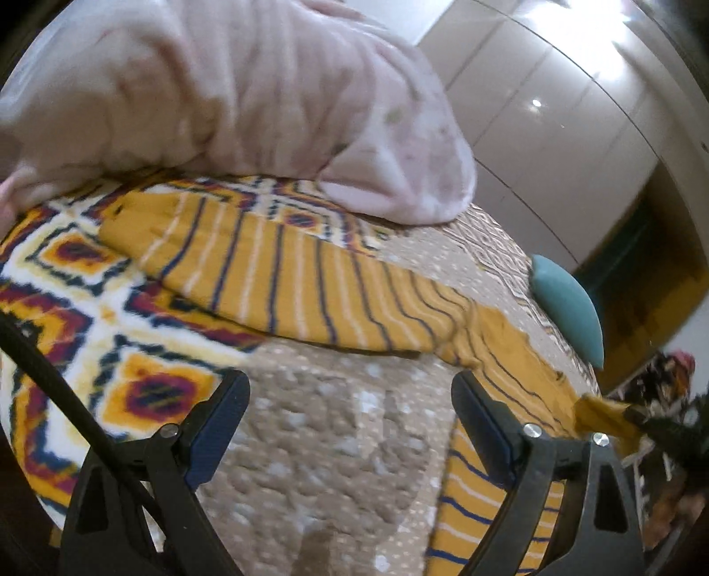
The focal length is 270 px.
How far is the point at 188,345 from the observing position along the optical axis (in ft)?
0.469

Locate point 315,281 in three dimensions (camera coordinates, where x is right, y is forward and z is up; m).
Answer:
(-0.031, 0.235, 0.014)

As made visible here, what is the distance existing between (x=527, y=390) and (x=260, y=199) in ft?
1.409

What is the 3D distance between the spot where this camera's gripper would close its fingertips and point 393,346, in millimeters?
74

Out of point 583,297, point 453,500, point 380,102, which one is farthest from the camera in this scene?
point 583,297

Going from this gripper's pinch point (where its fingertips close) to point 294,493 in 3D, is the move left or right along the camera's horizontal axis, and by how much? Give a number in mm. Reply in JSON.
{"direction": "left", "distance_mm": 29}

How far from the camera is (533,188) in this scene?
1.611 m

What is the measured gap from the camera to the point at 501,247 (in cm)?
96.1

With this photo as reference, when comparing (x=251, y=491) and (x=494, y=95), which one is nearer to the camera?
(x=251, y=491)

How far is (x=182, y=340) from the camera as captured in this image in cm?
14.2

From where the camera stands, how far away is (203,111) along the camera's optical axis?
18.2 centimetres

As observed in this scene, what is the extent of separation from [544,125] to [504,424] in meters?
2.312

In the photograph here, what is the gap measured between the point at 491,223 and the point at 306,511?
1369 mm

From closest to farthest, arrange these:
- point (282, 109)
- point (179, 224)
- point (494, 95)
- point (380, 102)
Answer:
point (179, 224)
point (282, 109)
point (380, 102)
point (494, 95)

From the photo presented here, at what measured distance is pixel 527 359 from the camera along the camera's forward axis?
0.365m

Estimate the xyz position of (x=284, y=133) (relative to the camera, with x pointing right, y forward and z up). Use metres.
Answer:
(-0.079, 0.278, 0.197)

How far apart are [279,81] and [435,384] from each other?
1.120 feet

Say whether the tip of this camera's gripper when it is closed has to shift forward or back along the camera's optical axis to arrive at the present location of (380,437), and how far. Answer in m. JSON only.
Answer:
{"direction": "forward", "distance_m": 0.035}

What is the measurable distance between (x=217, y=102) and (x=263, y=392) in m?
0.244

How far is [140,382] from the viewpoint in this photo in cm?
10.9

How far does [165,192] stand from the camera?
220 mm

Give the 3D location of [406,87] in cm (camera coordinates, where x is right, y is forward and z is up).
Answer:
(8.2, 30.6, 30.8)

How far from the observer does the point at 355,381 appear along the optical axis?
0.188 meters

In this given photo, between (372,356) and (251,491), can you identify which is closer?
(251,491)

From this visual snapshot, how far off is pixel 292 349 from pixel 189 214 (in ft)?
0.501

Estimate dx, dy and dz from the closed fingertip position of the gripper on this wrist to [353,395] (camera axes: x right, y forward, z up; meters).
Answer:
(0.002, 0.049, -0.033)

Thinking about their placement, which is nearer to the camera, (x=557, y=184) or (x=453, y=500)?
(x=453, y=500)
